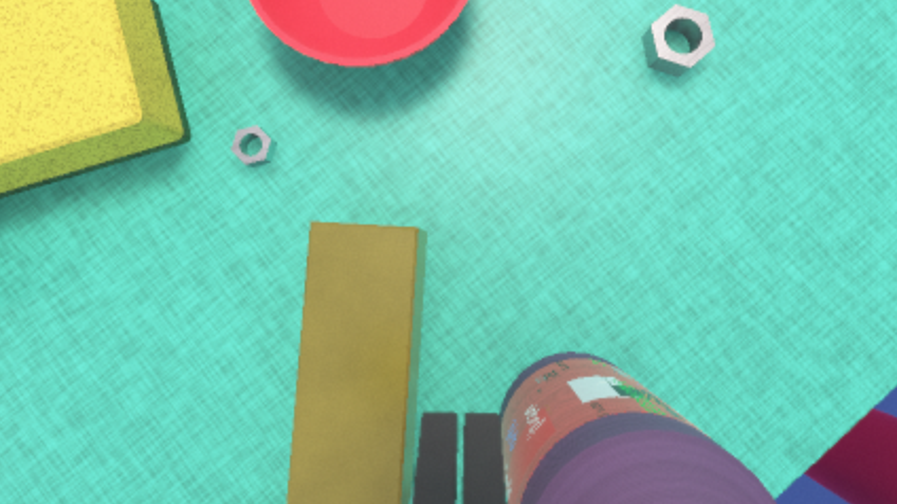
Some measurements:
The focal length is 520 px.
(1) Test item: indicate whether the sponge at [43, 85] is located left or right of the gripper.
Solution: Left.
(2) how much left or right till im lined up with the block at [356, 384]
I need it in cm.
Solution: 3.9 centimetres to the left to line up with the block at [356, 384].
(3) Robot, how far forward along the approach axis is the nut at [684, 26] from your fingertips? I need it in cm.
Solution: Approx. 18.2 centimetres.
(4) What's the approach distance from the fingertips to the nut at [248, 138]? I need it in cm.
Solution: Roughly 15.8 centimetres ahead of the tips.
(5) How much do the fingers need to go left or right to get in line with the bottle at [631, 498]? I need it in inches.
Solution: Around 1.5 inches to the right.
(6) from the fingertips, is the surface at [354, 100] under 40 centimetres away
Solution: yes
